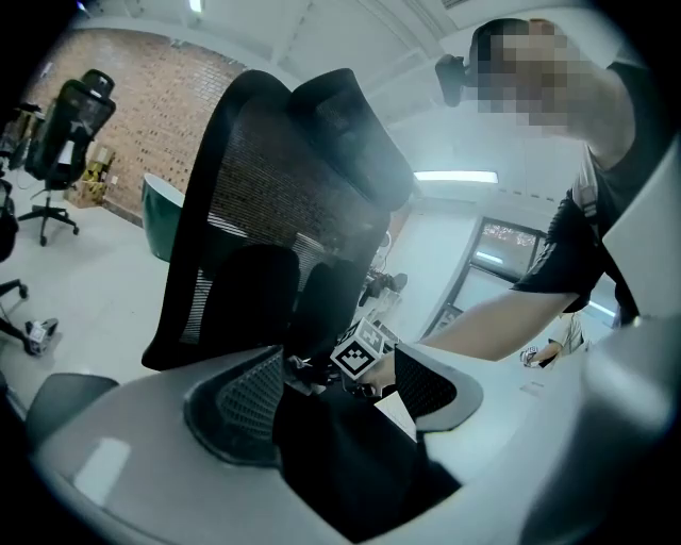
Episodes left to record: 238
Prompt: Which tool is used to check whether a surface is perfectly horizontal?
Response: A spirit level

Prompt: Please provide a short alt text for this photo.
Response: A fisheye view of a bright workspace with a brick wall, where a person in dark clothing reaches toward the gripper area.

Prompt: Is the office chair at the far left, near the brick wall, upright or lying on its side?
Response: Upright

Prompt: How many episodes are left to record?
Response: 238 episodes

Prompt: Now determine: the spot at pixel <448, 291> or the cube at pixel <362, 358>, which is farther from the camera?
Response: The spot at pixel <448, 291>

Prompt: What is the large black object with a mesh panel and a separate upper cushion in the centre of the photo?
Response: An office chair

